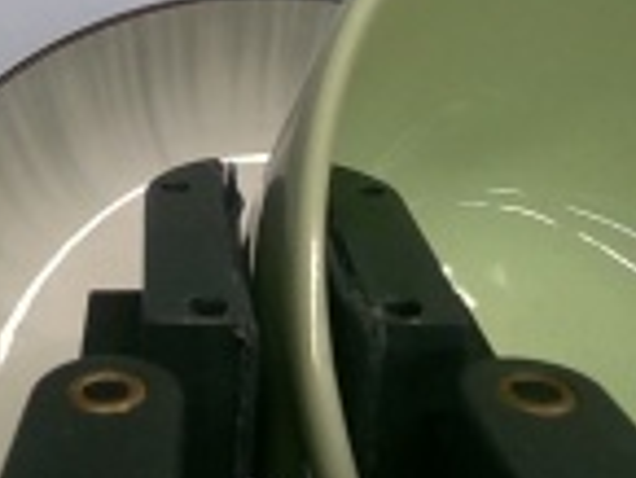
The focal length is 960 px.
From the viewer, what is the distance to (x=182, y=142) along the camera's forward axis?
0.191 metres

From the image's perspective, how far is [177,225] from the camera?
89mm

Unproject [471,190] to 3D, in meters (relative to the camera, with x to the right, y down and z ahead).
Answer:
(0.023, -0.008, 0.150)

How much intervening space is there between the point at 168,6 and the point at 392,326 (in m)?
0.123

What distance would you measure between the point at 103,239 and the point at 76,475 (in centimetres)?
12.2

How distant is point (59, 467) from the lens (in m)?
0.061

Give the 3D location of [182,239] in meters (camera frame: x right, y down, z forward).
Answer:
(-0.013, 0.000, 0.087)

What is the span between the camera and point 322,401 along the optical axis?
0.074 metres

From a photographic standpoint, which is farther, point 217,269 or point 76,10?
point 76,10

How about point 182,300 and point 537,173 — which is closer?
point 182,300

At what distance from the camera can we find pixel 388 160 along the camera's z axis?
13.7cm

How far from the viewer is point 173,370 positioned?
0.075m

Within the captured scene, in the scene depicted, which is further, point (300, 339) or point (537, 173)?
point (537, 173)

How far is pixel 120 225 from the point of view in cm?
18.1

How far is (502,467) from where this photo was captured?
65mm

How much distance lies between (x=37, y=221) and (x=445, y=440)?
114 mm

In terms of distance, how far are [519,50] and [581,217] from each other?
3.7cm
